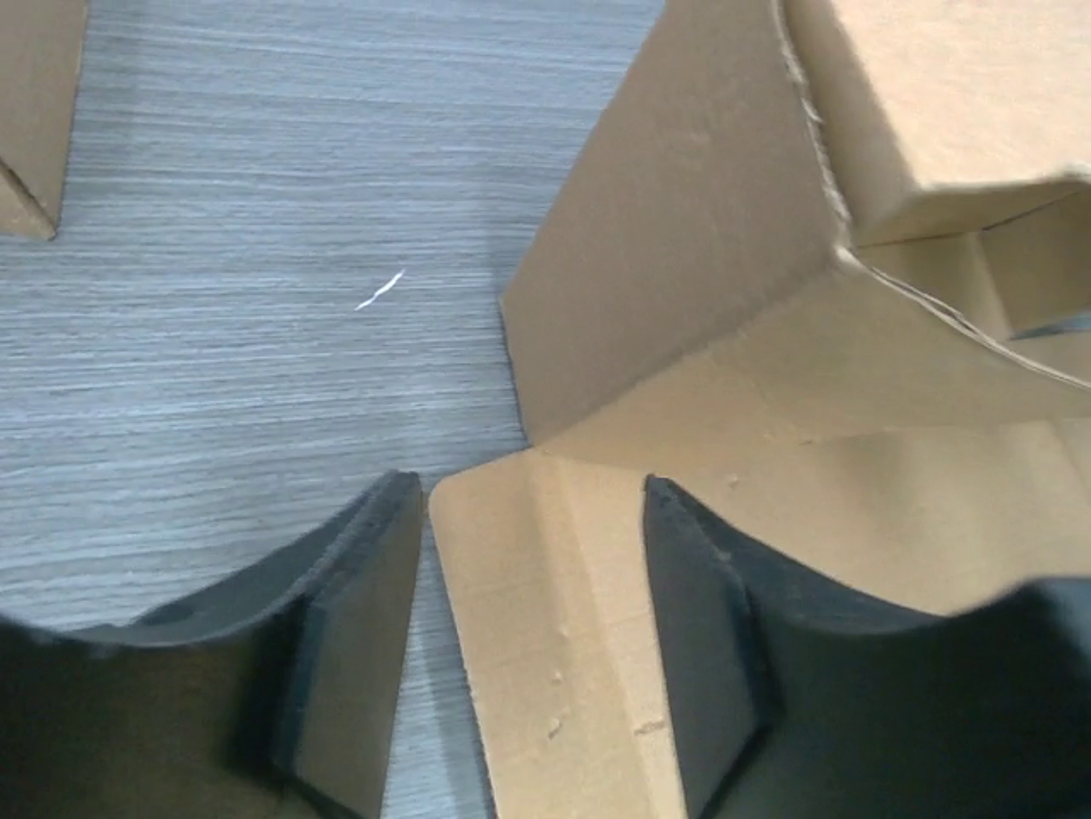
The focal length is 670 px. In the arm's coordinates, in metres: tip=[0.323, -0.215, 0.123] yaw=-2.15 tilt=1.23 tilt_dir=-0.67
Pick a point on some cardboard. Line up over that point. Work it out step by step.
Cardboard: at (793, 290)
Where the gripper would land: (468, 555)
Gap right in the picture ≈ 0.032 m
Gap up in the picture ≈ 0.024 m
Picture right, in the arm's axes = (cos(yaw), sin(yaw)) = (cos(-2.15), sin(-2.15)) = (-0.547, -0.837)
Picture up, in the arm's axes = (-sin(yaw), cos(yaw)) = (0.837, -0.547)
Move = gap right × picture right + gap up × picture up = 0.032 × (-0.547, -0.837) + 0.024 × (0.837, -0.547) = (0.003, -0.040) m
Goal = tip + move = (0.323, -0.215) + (0.003, -0.040) = (0.326, -0.255) m
Distance to move = √(0.003² + (-0.040)²) = 0.040 m
Already lined up (within 0.02 m)? 0.040 ≥ 0.02, so no
